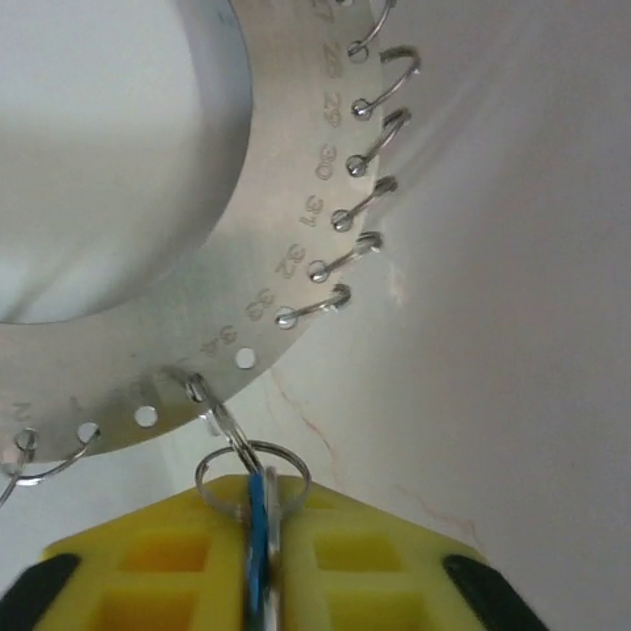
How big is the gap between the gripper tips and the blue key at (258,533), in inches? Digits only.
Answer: 1.0
